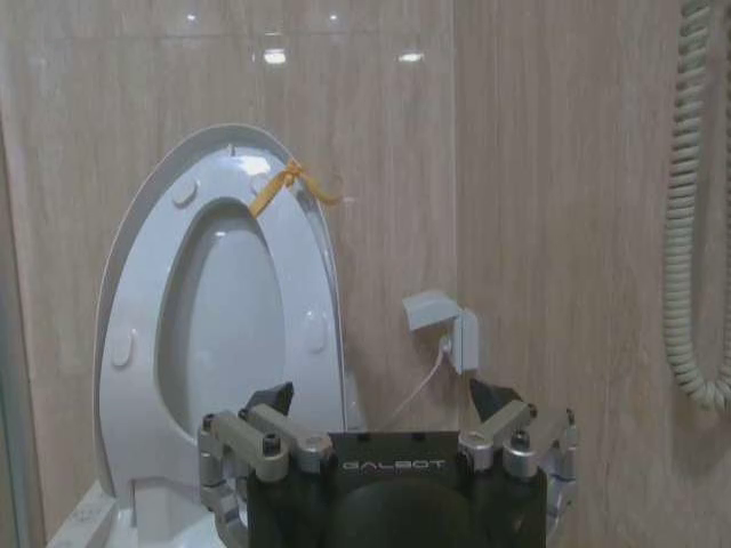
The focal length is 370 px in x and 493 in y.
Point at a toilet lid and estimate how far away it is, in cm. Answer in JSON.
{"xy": [219, 311], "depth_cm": 62.6}
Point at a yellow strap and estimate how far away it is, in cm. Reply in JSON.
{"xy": [292, 171], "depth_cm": 60.4}
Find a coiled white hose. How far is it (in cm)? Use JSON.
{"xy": [706, 393], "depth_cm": 27.6}
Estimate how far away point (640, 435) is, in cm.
36.9
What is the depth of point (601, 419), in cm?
42.5
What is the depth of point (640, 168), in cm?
36.2
